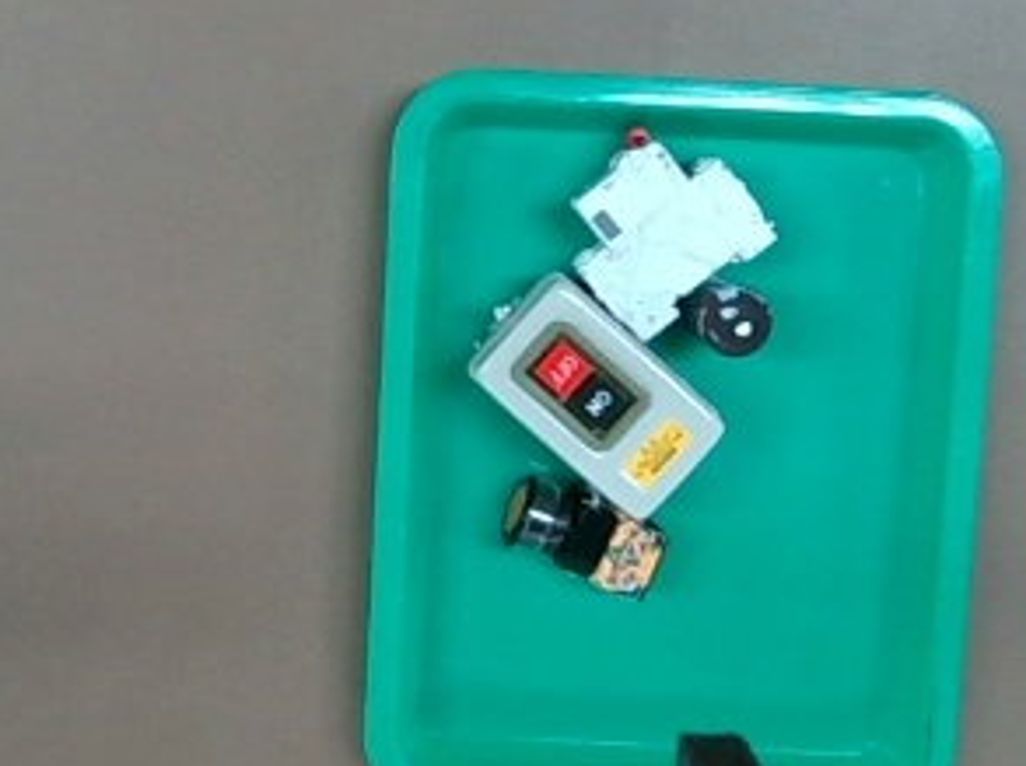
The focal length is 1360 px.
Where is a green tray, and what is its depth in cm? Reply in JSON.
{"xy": [796, 624], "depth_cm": 62.2}
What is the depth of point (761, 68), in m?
0.607
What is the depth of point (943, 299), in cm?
59.8
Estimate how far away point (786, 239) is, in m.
0.609
